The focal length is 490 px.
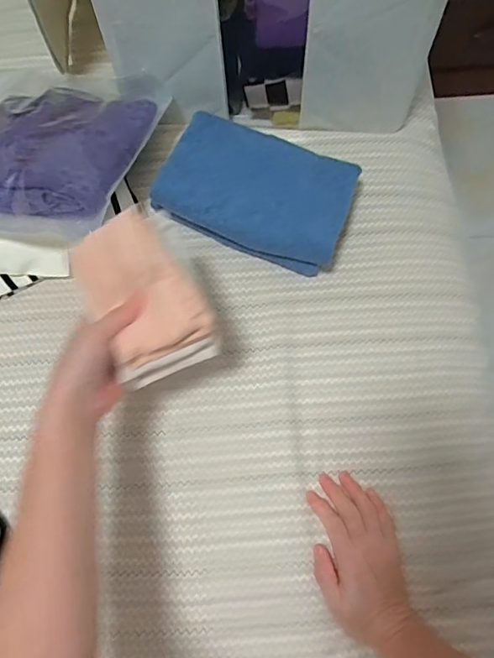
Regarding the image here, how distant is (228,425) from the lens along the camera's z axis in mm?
537

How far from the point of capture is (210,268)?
0.607m

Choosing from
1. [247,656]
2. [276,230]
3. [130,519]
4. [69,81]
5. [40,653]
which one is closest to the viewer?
[40,653]

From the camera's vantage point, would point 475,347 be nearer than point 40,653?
No

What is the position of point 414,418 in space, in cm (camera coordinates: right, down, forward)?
(18.4, 9.8, 53.3)

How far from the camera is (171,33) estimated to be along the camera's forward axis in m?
0.557

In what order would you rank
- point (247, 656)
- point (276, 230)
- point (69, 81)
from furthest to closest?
point (69, 81), point (276, 230), point (247, 656)

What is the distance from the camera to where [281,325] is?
576 millimetres

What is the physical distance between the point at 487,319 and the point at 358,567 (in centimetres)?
95.6

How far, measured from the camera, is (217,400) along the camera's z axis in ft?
1.792

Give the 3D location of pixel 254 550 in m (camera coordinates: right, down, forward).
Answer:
(0.007, 0.225, 0.494)

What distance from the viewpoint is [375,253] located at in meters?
0.604

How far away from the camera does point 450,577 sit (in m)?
0.492

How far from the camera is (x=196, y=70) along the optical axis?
60.0 cm

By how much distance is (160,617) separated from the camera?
0.481m

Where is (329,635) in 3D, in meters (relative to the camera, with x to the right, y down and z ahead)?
(0.081, 0.301, 0.477)

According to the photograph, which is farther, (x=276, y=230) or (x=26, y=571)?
(x=276, y=230)

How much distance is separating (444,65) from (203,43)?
0.924m

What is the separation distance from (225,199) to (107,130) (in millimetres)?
164

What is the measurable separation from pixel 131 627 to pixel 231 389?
0.256 metres

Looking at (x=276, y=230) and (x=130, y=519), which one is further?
(x=276, y=230)

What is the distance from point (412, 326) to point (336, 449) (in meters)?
0.171

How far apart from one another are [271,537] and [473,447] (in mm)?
237
